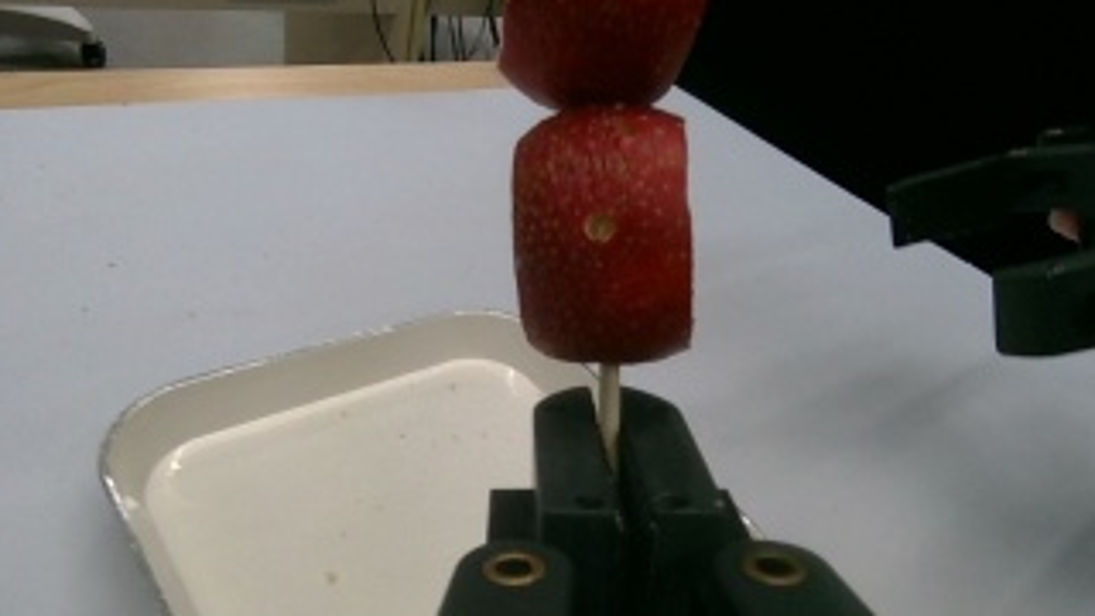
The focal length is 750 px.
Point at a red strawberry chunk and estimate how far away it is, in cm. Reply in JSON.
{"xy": [600, 207], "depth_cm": 7.8}
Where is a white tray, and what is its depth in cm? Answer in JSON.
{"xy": [302, 467], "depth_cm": 22.1}
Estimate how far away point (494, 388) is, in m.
0.267
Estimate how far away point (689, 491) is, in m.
0.080
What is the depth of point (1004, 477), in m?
0.299
